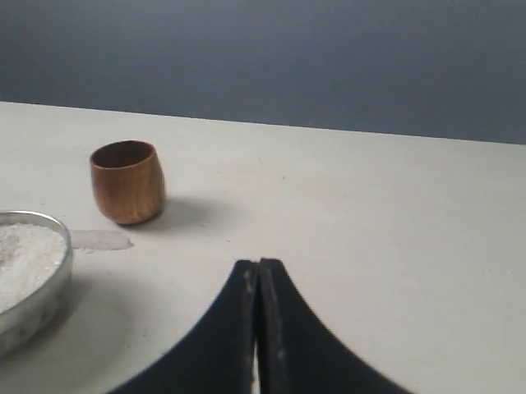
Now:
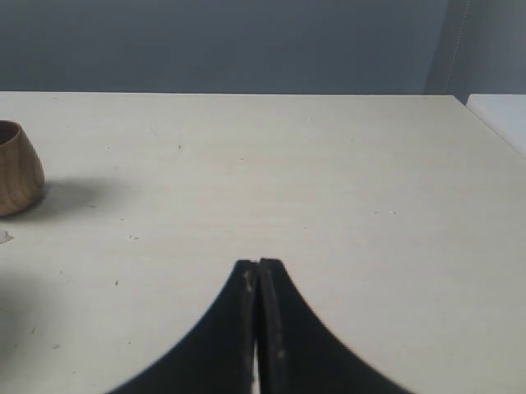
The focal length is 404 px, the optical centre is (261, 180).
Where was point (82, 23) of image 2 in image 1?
[207, 56]
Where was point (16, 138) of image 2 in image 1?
[150, 158]
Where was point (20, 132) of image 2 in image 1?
[153, 153]
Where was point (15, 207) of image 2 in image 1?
[139, 218]
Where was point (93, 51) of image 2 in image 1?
[212, 81]
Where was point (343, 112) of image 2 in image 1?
[455, 158]
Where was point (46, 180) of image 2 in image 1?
[167, 196]
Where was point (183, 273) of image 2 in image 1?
hidden
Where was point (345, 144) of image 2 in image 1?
[456, 192]
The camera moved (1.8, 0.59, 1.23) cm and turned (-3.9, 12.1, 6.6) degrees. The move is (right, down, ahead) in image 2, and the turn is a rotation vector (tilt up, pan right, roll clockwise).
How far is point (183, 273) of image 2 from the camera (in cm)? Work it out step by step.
Same point in image 1: hidden, so can't triangulate
Depth ≈ 34.8 cm
